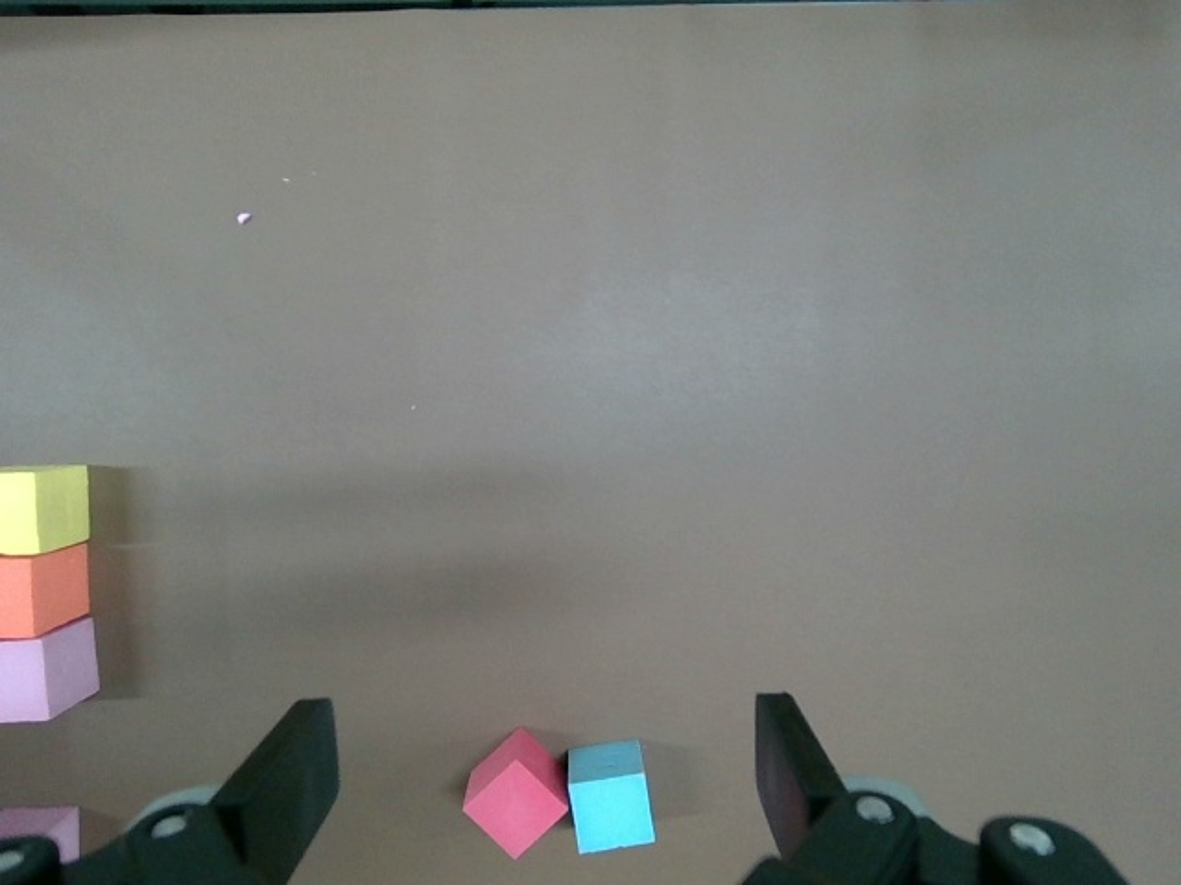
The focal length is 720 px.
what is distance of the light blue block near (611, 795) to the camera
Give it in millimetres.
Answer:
That's 561 millimetres.
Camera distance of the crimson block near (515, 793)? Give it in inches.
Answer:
The camera is 21.8 inches from the crimson block near (515, 793).
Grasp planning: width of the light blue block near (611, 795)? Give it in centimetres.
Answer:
Close to 6.1 centimetres.
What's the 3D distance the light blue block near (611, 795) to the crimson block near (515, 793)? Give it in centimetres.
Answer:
It comes to 7.5 centimetres.
